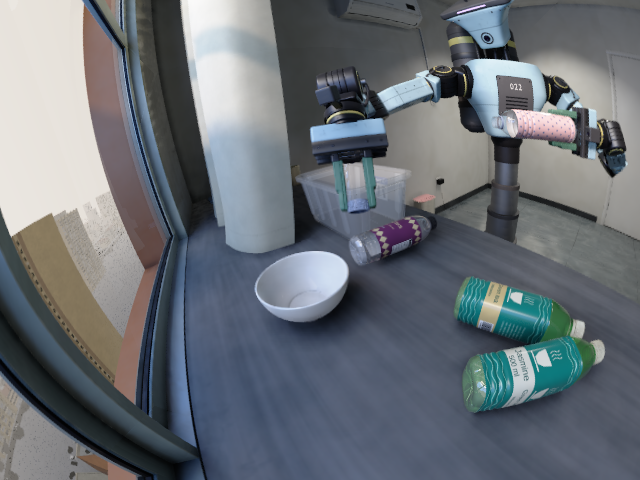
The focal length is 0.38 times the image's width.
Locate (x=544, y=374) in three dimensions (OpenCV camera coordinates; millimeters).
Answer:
(226, 135, 145)

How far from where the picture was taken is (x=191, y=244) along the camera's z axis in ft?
2.577

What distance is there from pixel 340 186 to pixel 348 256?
223mm

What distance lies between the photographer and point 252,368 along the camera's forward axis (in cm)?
30.9

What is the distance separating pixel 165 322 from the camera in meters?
0.408

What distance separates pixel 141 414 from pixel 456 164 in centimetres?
313.3

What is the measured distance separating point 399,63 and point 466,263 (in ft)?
7.020

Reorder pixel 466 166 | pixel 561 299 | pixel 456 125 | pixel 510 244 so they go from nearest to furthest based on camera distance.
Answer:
pixel 561 299
pixel 510 244
pixel 456 125
pixel 466 166

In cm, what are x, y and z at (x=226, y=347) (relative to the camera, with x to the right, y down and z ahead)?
(-15.1, 17.4, 35.1)

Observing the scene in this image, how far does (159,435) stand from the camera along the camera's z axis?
0.481 feet

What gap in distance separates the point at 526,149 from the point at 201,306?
366.1cm

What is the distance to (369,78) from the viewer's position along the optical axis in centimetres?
166.8

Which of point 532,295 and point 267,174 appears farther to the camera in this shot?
point 267,174

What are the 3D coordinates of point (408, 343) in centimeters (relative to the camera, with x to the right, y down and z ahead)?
(12.1, 14.2, 30.1)

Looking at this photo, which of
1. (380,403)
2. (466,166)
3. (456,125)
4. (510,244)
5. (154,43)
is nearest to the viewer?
(380,403)

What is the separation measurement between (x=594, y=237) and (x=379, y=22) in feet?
9.873

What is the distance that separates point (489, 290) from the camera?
0.272 meters

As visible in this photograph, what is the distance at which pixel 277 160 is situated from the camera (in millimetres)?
541

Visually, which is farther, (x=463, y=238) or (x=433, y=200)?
(x=433, y=200)

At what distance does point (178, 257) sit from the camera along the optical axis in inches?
27.56

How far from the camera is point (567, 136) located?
28.0 centimetres

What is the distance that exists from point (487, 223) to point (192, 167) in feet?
5.293

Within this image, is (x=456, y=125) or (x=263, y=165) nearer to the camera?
(x=263, y=165)
